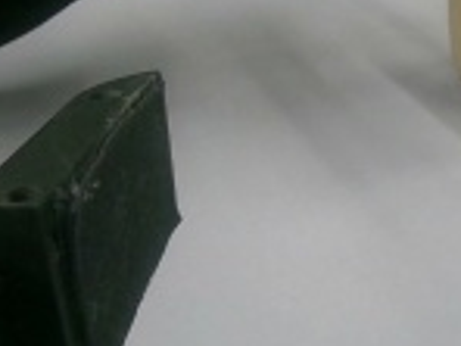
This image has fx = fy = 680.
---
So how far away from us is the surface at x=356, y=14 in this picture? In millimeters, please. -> 457
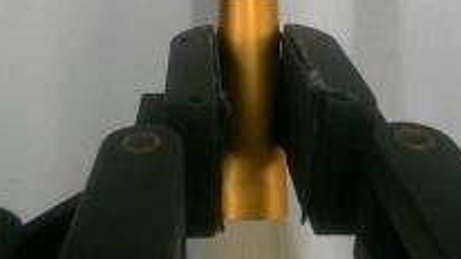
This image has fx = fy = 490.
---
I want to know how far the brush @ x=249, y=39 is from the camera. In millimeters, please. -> 95
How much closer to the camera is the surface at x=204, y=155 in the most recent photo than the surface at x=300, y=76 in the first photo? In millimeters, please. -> 326
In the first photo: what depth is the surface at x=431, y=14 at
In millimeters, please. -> 437
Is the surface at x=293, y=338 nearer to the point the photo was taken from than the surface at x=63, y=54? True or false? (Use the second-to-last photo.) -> true
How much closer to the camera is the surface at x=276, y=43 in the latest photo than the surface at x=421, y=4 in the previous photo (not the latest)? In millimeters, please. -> 352
